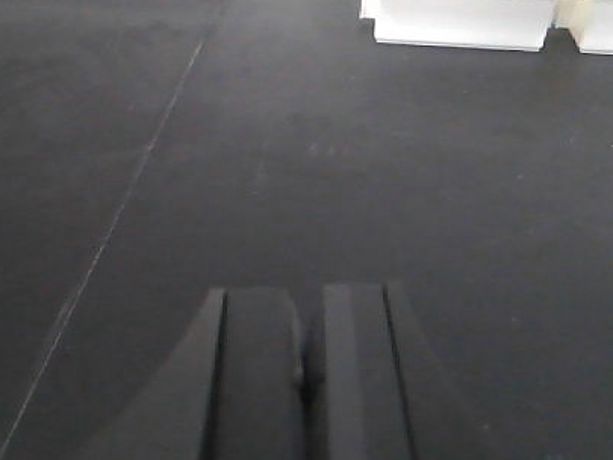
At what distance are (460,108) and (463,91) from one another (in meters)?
0.03

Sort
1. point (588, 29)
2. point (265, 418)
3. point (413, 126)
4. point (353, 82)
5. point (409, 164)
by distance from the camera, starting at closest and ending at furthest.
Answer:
point (265, 418) → point (409, 164) → point (413, 126) → point (353, 82) → point (588, 29)

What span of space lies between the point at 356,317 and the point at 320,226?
284mm

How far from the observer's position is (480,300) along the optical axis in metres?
0.35

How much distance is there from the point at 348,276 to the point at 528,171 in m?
0.14

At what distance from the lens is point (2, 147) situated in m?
0.43

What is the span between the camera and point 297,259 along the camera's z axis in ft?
1.19

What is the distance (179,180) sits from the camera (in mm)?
413

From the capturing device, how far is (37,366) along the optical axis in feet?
1.00

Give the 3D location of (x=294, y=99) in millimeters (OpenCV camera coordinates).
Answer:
(-8, -87, 494)

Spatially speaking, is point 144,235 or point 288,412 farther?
point 144,235

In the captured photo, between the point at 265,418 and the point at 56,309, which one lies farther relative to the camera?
the point at 56,309

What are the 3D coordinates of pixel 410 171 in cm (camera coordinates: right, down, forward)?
(6.0, -3.3, 42.8)

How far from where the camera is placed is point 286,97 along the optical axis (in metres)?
0.49

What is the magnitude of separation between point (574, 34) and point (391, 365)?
1.788 feet

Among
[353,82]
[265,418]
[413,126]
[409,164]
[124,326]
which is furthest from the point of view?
[353,82]

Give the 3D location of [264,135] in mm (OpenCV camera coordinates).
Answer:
(-26, -58, 454)

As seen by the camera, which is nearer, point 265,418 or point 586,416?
point 265,418

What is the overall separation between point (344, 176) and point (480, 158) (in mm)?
85

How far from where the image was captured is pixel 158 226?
1.247 feet

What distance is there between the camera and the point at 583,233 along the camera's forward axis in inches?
15.31

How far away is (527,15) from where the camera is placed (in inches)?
21.49

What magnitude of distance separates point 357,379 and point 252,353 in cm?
1.5
